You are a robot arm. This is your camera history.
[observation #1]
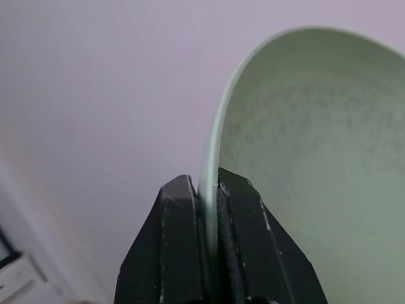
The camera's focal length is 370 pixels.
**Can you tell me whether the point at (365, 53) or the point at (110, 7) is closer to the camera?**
The point at (365, 53).

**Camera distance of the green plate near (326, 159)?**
It's roughly 15.7 centimeters from the lens.

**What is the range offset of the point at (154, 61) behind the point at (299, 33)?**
68.7 centimeters more distance.

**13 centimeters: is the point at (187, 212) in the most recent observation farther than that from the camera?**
No

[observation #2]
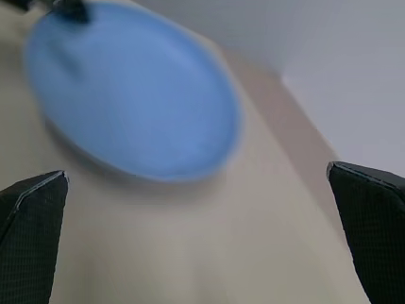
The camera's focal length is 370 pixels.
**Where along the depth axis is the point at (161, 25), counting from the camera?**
Around 41.7 centimeters.

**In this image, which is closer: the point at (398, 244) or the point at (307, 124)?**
The point at (398, 244) is closer to the camera.

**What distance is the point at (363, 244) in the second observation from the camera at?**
About 9.0 centimeters from the camera.

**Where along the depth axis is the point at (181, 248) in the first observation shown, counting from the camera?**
Estimated at 6.6 centimeters.

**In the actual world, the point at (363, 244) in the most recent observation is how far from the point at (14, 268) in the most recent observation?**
About 7.6 centimeters, straight-line.

